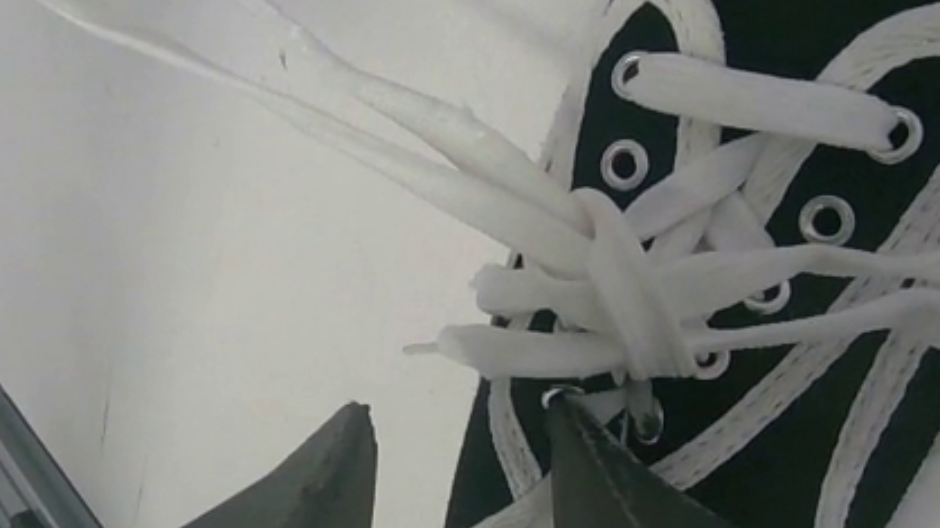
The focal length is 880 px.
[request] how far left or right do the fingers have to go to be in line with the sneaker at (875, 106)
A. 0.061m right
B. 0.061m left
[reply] A
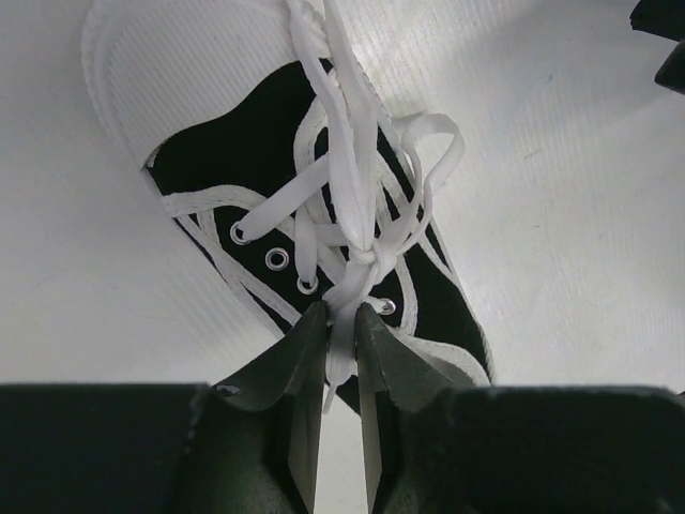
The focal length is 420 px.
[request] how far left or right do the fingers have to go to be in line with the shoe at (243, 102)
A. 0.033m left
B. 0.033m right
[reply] A
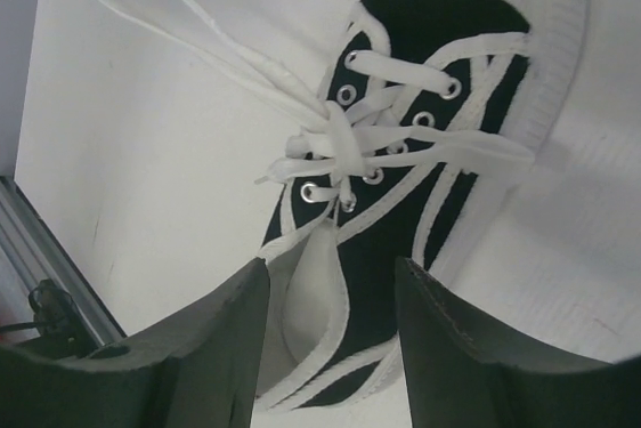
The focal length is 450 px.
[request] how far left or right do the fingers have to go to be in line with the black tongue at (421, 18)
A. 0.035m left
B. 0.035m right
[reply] B
